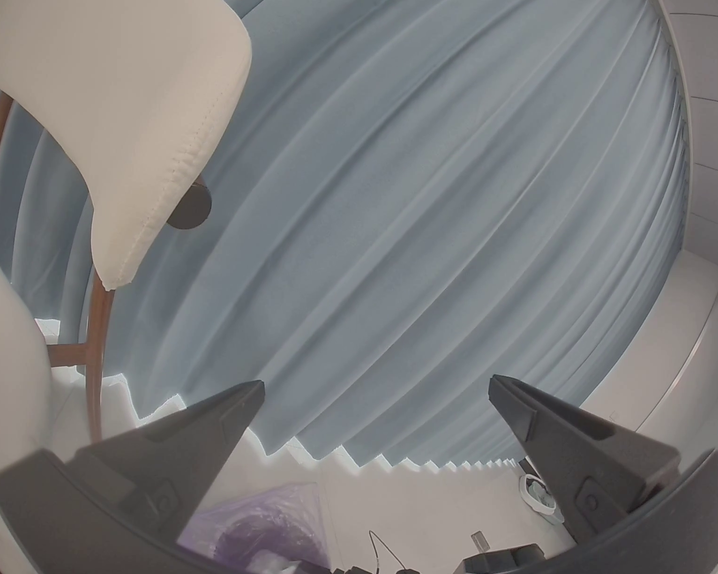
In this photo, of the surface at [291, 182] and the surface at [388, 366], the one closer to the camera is the surface at [291, 182].
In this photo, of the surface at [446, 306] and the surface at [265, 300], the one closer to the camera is the surface at [265, 300].
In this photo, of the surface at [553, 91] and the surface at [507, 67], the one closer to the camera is the surface at [507, 67].
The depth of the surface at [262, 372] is 479 millimeters.
